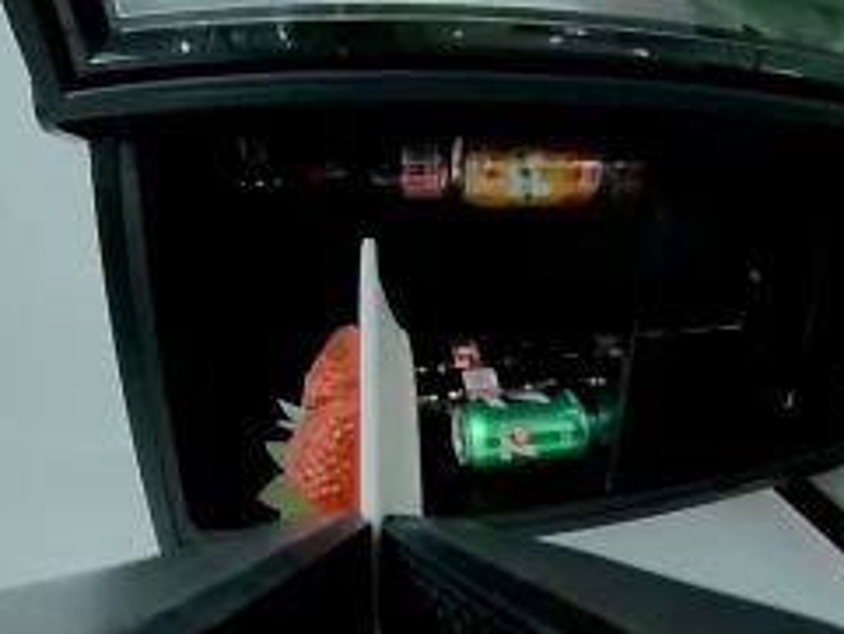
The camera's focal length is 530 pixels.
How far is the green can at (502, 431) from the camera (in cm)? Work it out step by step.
Actual size ≈ 12.7 cm
Edges: (452, 437), (591, 422)
Size in the image = √((591 - 452)² + (437 - 422)²) = 140 px
Distance = focal length · actual size / size in the image = 530 · 12.7 / 140 = 48.1 cm
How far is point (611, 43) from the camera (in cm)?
27.5
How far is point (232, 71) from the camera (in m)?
0.259
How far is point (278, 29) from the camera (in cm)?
25.5
